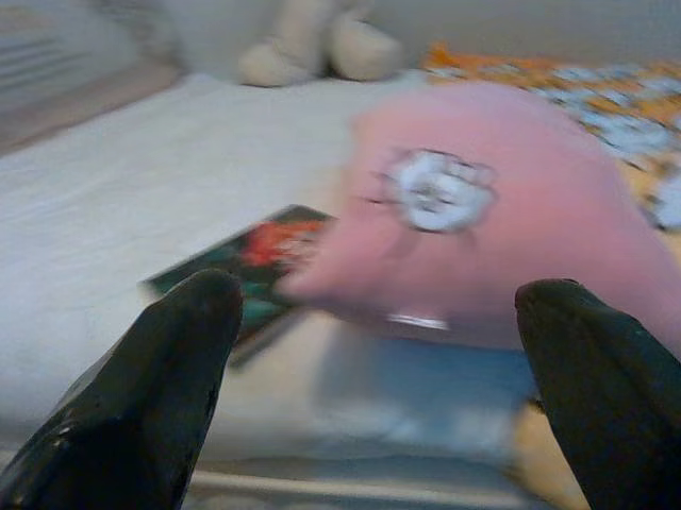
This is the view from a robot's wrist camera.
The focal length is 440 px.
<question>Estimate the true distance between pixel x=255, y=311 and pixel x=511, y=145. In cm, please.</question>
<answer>~24.2 cm.</answer>
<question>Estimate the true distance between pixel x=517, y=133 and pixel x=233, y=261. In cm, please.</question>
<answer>~27.9 cm.</answer>
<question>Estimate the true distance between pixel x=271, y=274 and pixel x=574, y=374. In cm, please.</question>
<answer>~33.8 cm.</answer>
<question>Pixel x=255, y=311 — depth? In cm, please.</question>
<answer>~36.0 cm.</answer>
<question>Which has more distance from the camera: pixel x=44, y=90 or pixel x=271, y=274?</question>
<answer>Pixel x=44, y=90.</answer>
